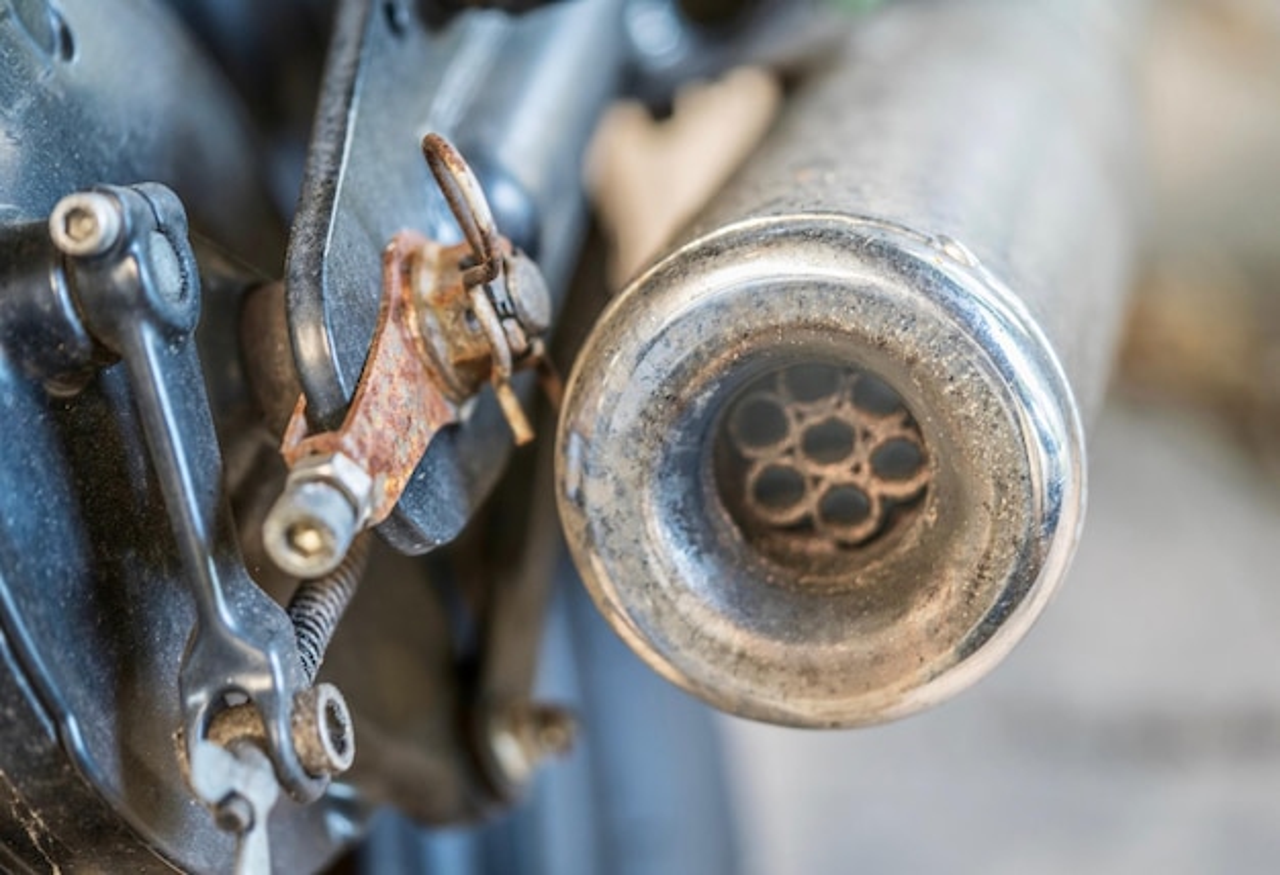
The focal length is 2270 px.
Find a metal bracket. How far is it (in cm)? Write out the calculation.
Pixel: (185, 461)
Edges: (111, 191), (264, 859)
Span in pixels = √((264 - 111)² + (859 - 191)²) = 685 px
Physical span ≈ 10.9 cm
Depth = focal length · physical span / span in pixels = 2270 · 10.9 / 685 = 36.1 cm
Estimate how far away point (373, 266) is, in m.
0.397
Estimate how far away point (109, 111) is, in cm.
41.4
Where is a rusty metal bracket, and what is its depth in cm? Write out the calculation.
Pixel: (416, 373)
Edges: (293, 573), (497, 234)
Span in pixels = √((497 - 293)² + (573 - 234)²) = 396 px
Physical span ≈ 6.7 cm
Depth = focal length · physical span / span in pixels = 2270 · 6.7 / 396 = 38.4 cm
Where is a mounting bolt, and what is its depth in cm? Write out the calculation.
Pixel: (317, 516)
Edges: (285, 571), (350, 458)
Span in pixels = √((350 - 285)² + (571 - 458)²) = 130 px
Physical span ≈ 2.0 cm
Depth = focal length · physical span / span in pixels = 2270 · 2.0 / 130 = 34.9 cm
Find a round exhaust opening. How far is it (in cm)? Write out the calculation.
Pixel: (818, 465)
Edges: (714, 463), (929, 465)
Span in pixels = √((929 - 714)² + (465 - 463)²) = 215 px
Physical span ≈ 3.9 cm
Depth = focal length · physical span / span in pixels = 2270 · 3.9 / 215 = 41.2 cm
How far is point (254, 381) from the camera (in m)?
0.413
